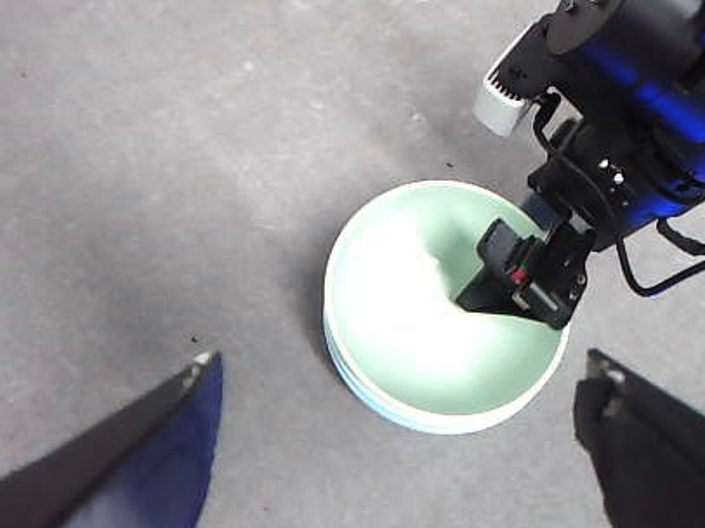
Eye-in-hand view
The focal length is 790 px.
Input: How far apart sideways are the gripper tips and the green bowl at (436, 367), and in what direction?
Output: The lateral shift required before the jaws line up with the green bowl at (436, 367) is 0.8 inches right.
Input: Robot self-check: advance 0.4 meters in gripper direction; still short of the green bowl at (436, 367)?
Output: no
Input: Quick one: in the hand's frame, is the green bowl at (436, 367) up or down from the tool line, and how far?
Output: For the arm to point straight at the green bowl at (436, 367), its up/down shift in the gripper frame is 6.6 inches down.
